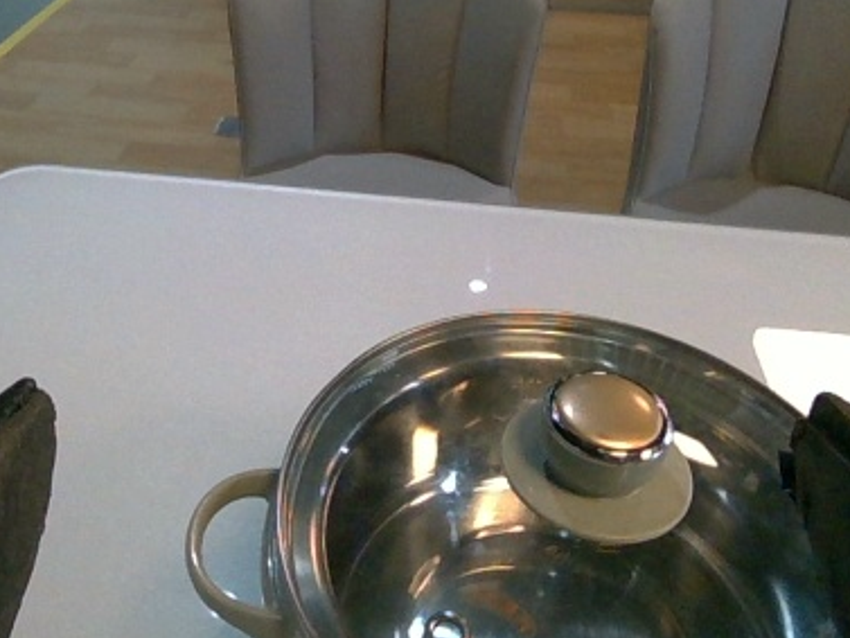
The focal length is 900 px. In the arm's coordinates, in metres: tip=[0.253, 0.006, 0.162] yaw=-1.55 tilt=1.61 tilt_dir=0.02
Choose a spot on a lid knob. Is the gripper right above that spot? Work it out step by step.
Lid knob: pixel (609, 429)
Where the gripper would land: below the image
Error right in the image ≈ 0.090 m
Error up in the image ≈ 0.163 m
Image right, in the arm's axes = (cos(yaw), sin(yaw)) = (cos(-1.55), sin(-1.55)) = (0.021, -1.000)
Image up, in the arm's axes = (-sin(yaw), cos(yaw)) = (1.000, 0.021)
Move = error right · image right + error up · image up = 0.090 · (0.021, -1.000) + 0.163 · (1.000, 0.021) = (0.165, -0.087) m
Target = tip + move = (0.253, 0.006) + (0.165, -0.087) = (0.418, -0.081) m
Distance to move = √(0.165² + (-0.087)²) = 0.187 m
Lined up (within 0.02 m)? 0.187 ≥ 0.02, so no
